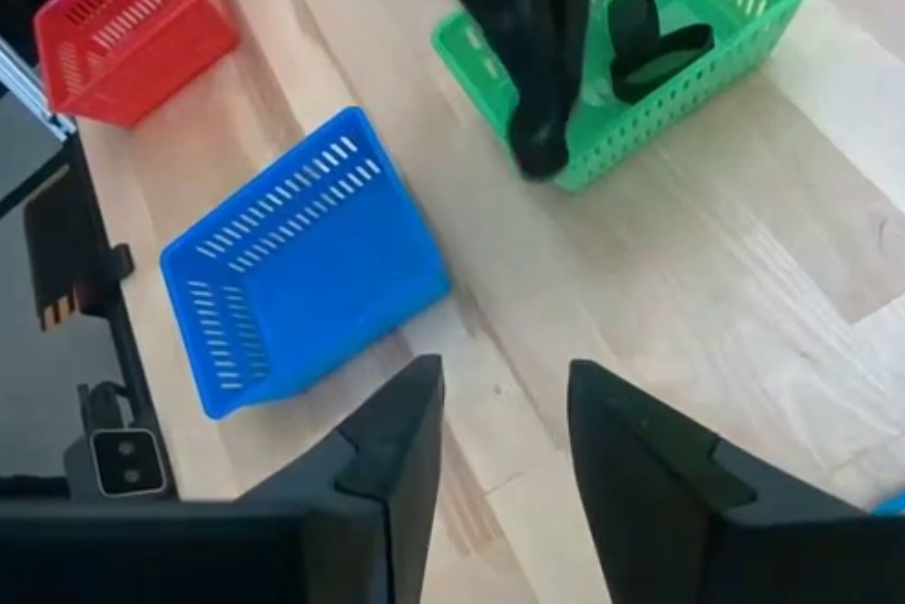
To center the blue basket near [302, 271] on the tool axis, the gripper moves 107mm left and 72mm down.
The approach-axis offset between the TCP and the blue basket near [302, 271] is 256mm.
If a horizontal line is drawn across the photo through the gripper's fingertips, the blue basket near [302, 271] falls above it.
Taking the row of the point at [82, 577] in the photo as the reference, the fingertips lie above it.
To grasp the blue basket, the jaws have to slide left.
